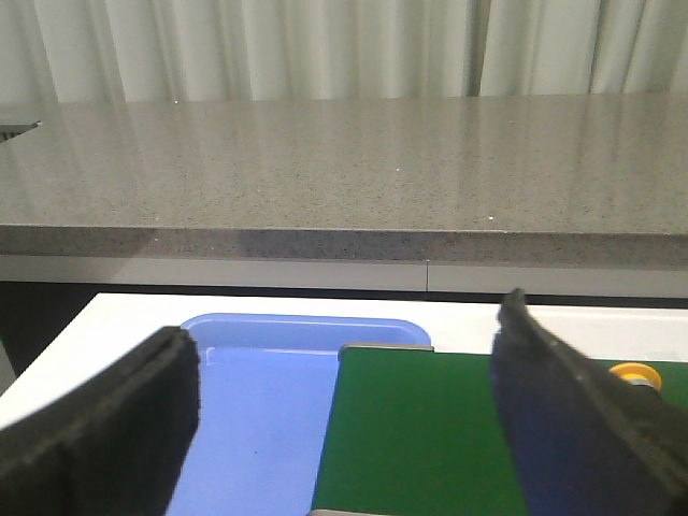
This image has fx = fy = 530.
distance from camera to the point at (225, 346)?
21.9 in
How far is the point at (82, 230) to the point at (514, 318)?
24.8 in
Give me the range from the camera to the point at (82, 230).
24.8 in
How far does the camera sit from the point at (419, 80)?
43.3 in
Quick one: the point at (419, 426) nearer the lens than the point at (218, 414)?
yes
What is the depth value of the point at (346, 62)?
42.6 in
